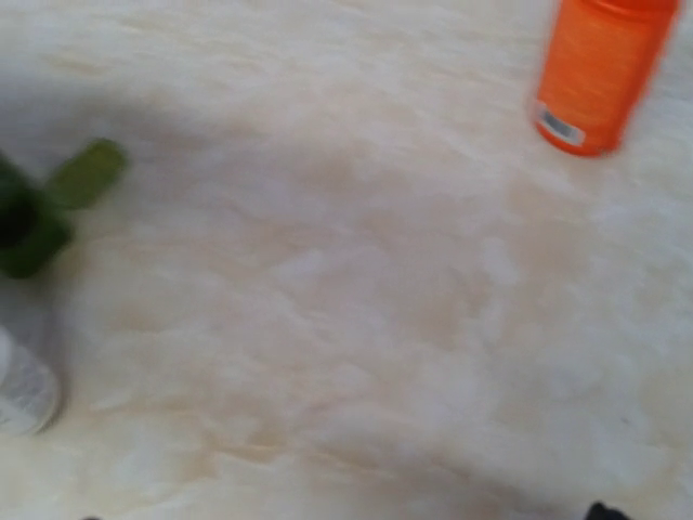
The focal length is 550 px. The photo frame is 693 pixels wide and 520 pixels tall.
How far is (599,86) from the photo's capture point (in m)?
0.23

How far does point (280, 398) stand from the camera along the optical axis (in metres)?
0.21

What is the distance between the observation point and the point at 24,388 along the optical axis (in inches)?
7.36

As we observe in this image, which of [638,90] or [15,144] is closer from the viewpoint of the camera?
[638,90]

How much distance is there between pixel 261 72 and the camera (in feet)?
1.02

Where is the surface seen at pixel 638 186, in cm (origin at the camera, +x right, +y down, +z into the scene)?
(14.8, -3.6, 25.4)

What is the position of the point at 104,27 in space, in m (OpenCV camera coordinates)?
(-0.165, -0.162, 0.350)

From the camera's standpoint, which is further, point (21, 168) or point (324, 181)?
point (21, 168)

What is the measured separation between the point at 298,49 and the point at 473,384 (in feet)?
0.73

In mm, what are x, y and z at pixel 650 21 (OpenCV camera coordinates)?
(123, -95, 192)

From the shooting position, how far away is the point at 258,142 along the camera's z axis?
0.923ft

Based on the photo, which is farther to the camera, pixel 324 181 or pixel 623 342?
pixel 324 181

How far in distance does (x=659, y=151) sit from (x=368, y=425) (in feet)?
0.68

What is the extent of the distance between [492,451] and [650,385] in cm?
7.2

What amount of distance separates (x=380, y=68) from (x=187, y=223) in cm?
14.2

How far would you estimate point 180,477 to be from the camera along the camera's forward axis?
19.6cm

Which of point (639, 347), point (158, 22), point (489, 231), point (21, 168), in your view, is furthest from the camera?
point (158, 22)

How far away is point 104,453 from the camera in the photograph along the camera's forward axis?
0.20 meters

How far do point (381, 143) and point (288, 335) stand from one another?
0.367 ft

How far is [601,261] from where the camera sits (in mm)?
233

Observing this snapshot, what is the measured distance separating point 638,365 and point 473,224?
9.4 cm

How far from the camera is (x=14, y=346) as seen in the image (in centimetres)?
18.5

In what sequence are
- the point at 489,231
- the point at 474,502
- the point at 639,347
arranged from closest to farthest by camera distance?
the point at 474,502 < the point at 639,347 < the point at 489,231
